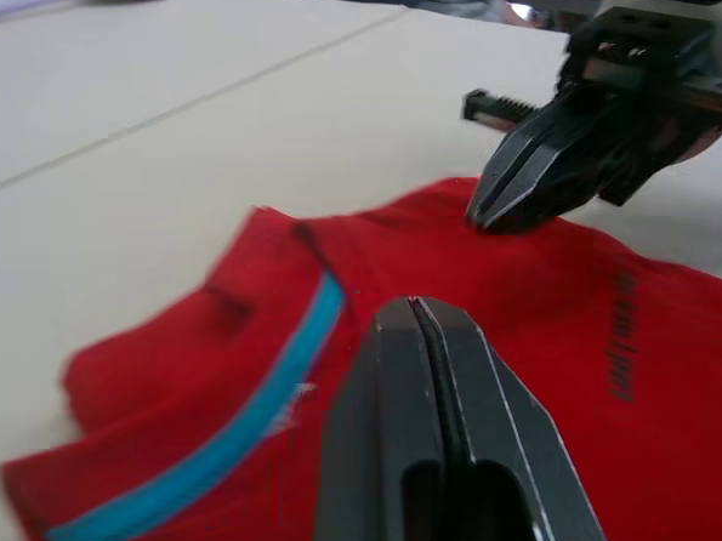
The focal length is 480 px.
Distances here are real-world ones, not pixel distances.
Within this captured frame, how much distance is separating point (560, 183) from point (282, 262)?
0.339 feet

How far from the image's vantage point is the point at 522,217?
14.7 centimetres

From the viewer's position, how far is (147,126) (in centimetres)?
30.9

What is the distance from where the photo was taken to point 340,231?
20.0cm

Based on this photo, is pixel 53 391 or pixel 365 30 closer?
pixel 53 391

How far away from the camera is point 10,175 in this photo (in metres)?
0.255

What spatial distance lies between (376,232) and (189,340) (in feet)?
0.291

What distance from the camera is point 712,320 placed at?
167 millimetres

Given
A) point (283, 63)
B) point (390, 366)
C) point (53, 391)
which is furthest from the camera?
point (283, 63)

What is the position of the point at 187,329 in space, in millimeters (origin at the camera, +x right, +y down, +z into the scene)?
(-61, 21, 166)

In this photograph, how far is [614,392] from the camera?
0.478 ft

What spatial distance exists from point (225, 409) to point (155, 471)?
0.90 inches

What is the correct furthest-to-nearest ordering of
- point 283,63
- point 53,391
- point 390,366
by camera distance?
point 283,63 → point 53,391 → point 390,366

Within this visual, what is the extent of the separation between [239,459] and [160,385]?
39 millimetres

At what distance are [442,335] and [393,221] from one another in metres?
0.145

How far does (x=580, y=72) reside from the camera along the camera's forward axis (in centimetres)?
17.1

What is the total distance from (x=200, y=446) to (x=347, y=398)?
7.6cm

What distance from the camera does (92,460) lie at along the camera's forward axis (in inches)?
4.95

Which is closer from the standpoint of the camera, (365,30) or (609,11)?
(609,11)

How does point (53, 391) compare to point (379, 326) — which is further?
point (53, 391)

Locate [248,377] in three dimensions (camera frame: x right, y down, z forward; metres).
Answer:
(-0.034, 0.032, 0.143)

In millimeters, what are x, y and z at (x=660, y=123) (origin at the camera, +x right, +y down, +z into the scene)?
(105, -51, 165)

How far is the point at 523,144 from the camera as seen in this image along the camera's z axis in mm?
153
